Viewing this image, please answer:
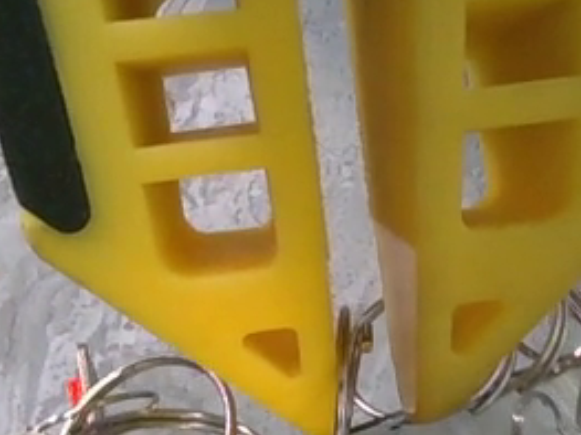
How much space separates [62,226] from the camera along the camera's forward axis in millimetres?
74

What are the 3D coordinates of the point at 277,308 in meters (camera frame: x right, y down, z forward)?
(-0.001, 0.008, 0.080)

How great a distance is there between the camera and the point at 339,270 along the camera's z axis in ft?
0.87

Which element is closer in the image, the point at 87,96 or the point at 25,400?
the point at 87,96

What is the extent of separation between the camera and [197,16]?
0.223 ft

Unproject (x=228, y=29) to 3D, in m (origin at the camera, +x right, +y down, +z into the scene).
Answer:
(-0.005, -0.015, 0.069)

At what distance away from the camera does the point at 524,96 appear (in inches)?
2.90

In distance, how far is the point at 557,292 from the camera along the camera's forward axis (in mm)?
82

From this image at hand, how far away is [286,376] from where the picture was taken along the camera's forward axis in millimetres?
83

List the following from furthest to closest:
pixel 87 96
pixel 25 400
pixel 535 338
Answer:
pixel 535 338 > pixel 25 400 > pixel 87 96

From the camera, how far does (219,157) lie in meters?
0.07

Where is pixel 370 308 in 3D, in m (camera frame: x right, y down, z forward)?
(0.024, 0.026, 0.255)

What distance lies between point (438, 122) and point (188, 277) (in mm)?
26

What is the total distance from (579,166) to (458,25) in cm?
1.8

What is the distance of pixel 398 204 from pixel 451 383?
0.02 metres

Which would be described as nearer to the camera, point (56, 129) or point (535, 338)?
point (56, 129)

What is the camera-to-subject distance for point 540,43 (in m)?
0.08

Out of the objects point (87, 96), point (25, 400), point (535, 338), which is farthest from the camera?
point (535, 338)

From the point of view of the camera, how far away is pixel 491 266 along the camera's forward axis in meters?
0.08

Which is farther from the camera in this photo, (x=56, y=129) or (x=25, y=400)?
(x=25, y=400)

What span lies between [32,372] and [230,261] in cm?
17.7

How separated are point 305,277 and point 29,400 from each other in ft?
0.59

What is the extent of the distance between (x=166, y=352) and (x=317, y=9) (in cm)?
13.8
